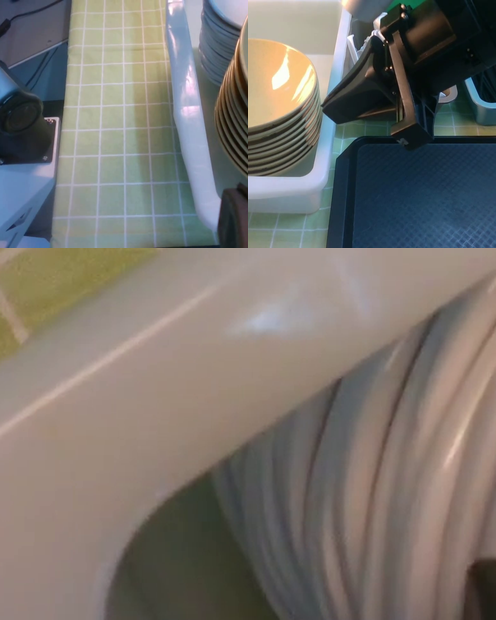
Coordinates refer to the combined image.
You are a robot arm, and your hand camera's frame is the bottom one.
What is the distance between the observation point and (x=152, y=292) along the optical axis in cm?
13.4

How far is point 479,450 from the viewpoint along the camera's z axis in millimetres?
141

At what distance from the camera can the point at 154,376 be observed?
13.2 centimetres

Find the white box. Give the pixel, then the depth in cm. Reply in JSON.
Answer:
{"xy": [158, 335], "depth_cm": 13.1}

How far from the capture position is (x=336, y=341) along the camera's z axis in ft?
0.452

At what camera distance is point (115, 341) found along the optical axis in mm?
130

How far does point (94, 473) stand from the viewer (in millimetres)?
131

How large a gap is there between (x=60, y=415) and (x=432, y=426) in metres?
0.048

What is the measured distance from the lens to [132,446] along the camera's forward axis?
5.21 inches

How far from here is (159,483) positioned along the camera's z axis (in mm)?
135

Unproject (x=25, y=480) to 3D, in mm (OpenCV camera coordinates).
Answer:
(-25, 5, 128)

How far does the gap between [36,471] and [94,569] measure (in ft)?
0.045

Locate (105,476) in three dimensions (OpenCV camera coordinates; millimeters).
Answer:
(-16, 5, 132)
